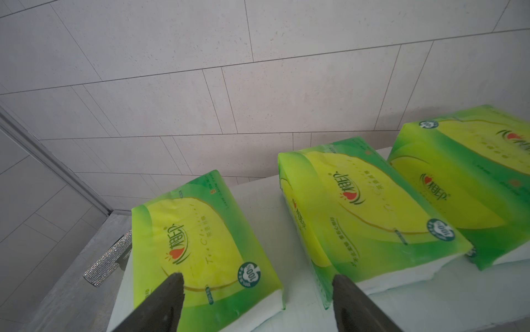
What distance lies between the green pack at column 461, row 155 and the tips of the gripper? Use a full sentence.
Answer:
The gap between the jaw tips and the green pack at column 461, row 155 is about 210 millimeters.
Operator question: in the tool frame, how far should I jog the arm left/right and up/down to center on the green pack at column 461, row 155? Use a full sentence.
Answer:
The alignment correction needed for the green pack at column 461, row 155 in the end effector's frame is 184 millimeters right and 29 millimeters up.
